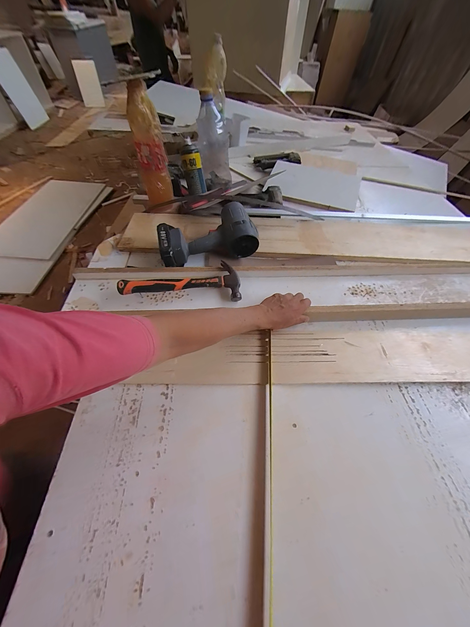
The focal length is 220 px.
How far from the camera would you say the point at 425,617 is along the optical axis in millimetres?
283

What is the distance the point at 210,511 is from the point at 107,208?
2.610m

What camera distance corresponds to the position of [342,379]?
0.449 m

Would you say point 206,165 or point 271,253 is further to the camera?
point 206,165

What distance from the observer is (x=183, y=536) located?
316 millimetres

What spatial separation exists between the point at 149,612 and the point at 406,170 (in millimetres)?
1669

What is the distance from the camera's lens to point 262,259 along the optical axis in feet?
2.128

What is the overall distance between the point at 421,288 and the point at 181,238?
0.649 metres

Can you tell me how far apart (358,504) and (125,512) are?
352 mm

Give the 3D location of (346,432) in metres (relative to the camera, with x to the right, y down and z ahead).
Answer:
(0.201, 0.214, 0.402)

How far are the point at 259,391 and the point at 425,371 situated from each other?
349 mm

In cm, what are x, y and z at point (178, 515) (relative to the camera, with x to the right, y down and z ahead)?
(-8.3, 29.8, 32.8)

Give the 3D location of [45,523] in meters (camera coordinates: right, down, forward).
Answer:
(-0.267, 0.296, 0.313)

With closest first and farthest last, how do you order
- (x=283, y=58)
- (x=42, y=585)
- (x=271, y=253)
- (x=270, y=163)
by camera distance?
1. (x=42, y=585)
2. (x=271, y=253)
3. (x=270, y=163)
4. (x=283, y=58)

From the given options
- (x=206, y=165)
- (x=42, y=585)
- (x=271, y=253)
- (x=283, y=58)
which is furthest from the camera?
(x=283, y=58)

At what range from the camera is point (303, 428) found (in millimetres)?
403

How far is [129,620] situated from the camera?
27.1 cm

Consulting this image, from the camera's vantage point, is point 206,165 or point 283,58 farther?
point 283,58

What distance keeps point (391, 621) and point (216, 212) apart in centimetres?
89.5

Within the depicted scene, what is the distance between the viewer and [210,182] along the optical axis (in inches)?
33.08

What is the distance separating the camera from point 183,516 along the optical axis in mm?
328

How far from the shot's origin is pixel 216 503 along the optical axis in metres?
0.338

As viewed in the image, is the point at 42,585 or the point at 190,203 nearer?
the point at 42,585
